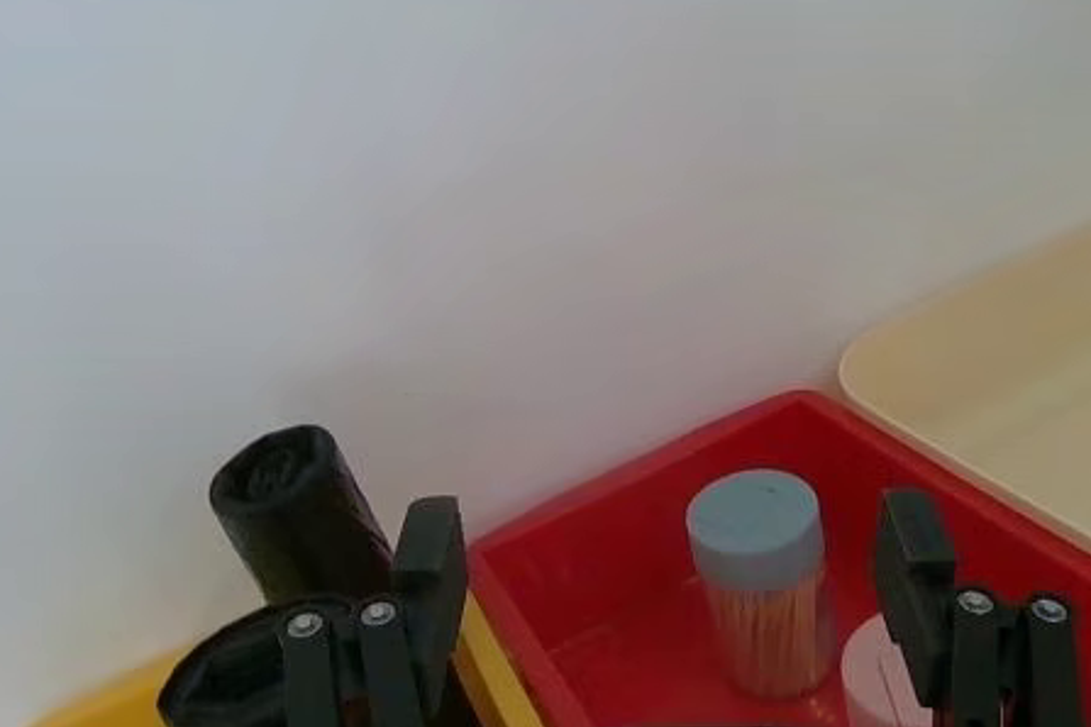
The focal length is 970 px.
Operator: What does the grey-lidded canister measure across in centimeters? Return JSON.
Robot: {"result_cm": 4.6}
Operator: Camera-to-grey-lidded canister range in centimeters? Return JSON.
Robot: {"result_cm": 35.3}
Operator: What is the real-world size of the grey-lidded canister at its longest in centimeters? Return JSON.
Robot: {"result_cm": 9.1}
